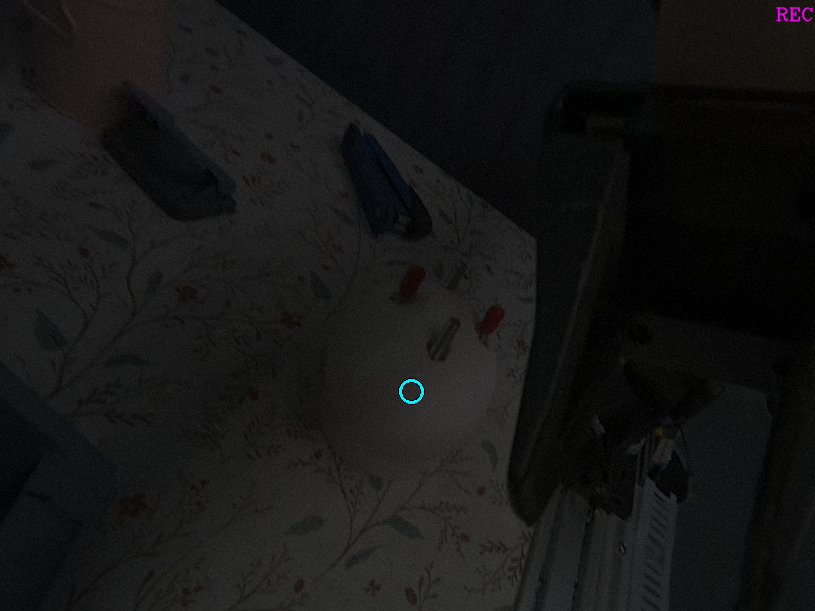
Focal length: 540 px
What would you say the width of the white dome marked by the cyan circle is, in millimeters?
130 millimeters.
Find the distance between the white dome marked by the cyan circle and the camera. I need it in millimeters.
328 millimeters.
